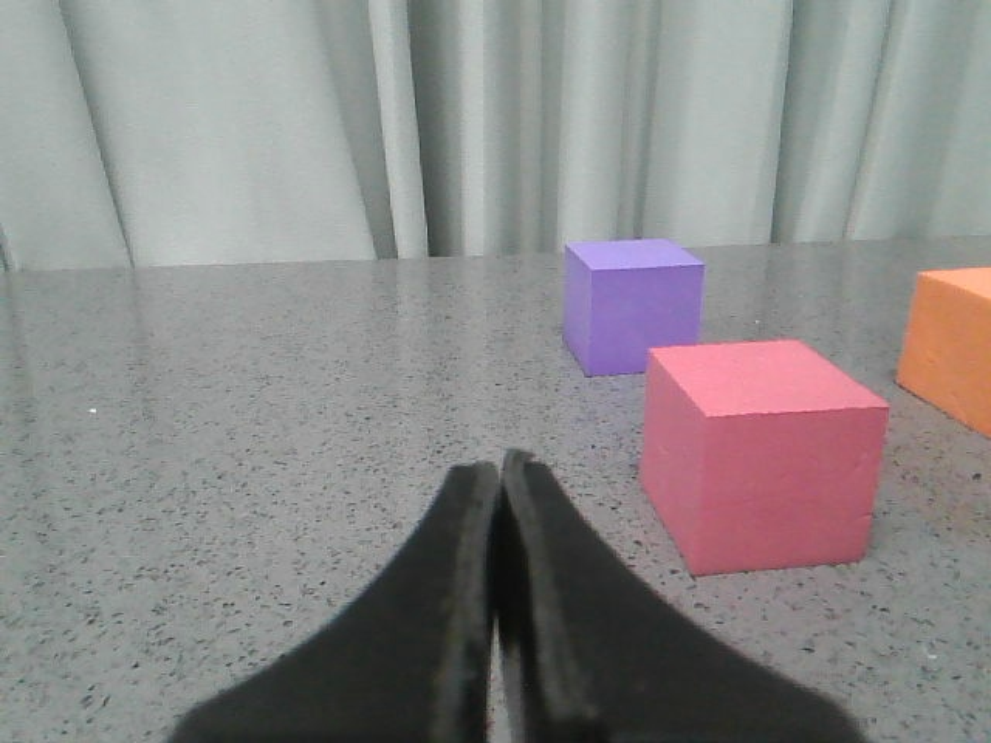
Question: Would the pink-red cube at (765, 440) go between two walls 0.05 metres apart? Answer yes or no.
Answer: no

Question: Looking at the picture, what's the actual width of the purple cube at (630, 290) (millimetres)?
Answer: The purple cube at (630, 290): about 77 millimetres.

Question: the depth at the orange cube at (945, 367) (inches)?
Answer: The depth is 14.1 inches.

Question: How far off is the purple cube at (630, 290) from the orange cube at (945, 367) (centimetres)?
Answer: About 15.0 centimetres.

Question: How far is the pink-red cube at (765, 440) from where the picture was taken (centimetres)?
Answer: Maybe 23.7 centimetres.

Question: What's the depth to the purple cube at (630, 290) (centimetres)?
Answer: It's roughly 39.3 centimetres from the lens.

